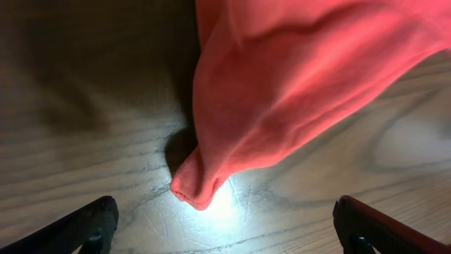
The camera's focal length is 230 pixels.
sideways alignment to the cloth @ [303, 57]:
5 cm right
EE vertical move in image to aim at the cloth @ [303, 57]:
up
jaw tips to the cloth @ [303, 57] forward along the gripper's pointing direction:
7 cm
